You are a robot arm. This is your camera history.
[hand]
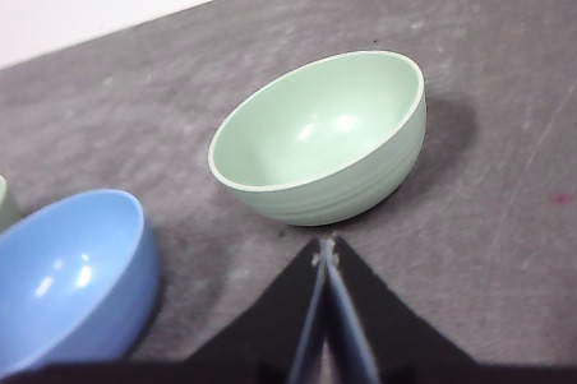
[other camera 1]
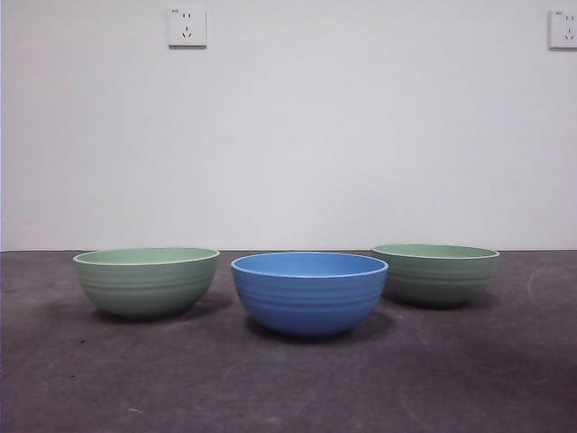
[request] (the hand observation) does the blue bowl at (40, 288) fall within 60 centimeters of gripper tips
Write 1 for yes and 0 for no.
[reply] 1
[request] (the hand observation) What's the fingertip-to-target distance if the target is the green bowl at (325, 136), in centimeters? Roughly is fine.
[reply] 27 centimeters
